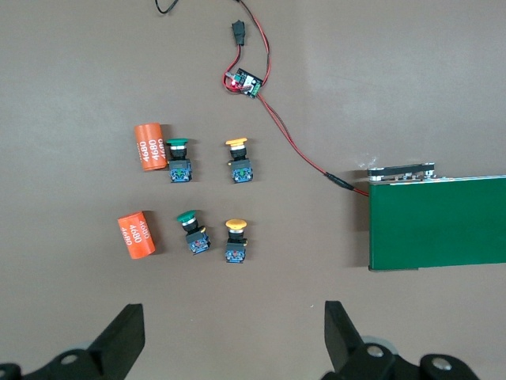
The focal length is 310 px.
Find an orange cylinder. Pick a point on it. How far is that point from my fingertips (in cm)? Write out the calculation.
Where the fingertips would meet: pixel (236, 309), depth: about 16.4 cm
Orange cylinder: pixel (134, 229), depth: about 56.3 cm
Ahead = object depth - fingertip depth = 56.3 - 16.4 = 39.9 cm
Right of the fingertips: about -21.2 cm
Down from the fingertips: about 0.3 cm
Distance = sqrt(ahead^2 + right^2 + down^2) = sqrt(39.9^2 + (-21.2)^2 + 0.3^2) = 45.2 cm
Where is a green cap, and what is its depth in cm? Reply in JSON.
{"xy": [188, 215], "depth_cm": 57.1}
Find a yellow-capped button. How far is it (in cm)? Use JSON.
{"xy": [236, 225], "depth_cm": 56.8}
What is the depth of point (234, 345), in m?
0.640
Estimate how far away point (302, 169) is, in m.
0.574
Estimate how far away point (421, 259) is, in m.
0.518
